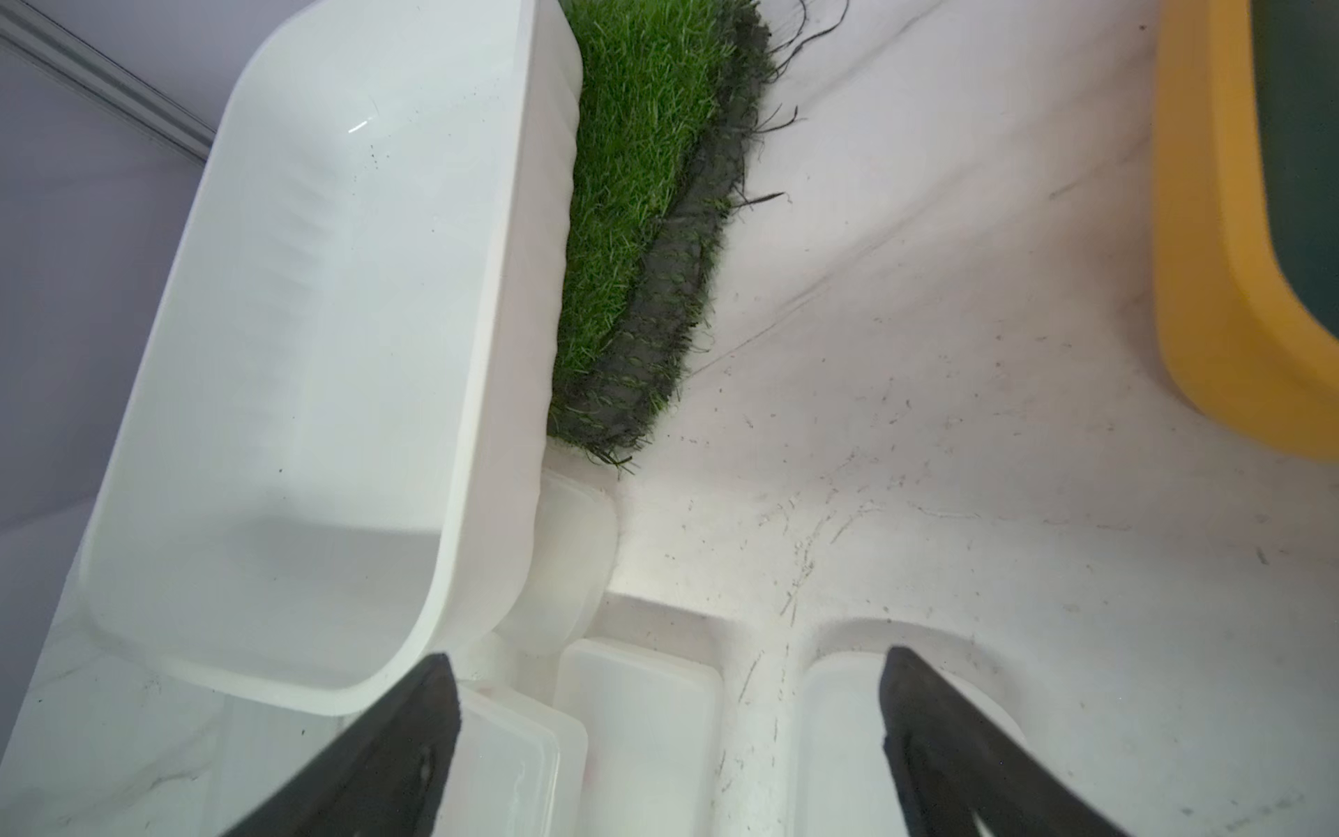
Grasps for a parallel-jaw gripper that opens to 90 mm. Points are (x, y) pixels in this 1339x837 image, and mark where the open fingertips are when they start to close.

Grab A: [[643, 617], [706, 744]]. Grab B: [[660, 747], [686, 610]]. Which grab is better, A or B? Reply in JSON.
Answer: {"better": "B", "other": "slips"}

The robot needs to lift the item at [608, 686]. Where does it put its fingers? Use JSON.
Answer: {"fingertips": [[633, 725], [649, 621]]}

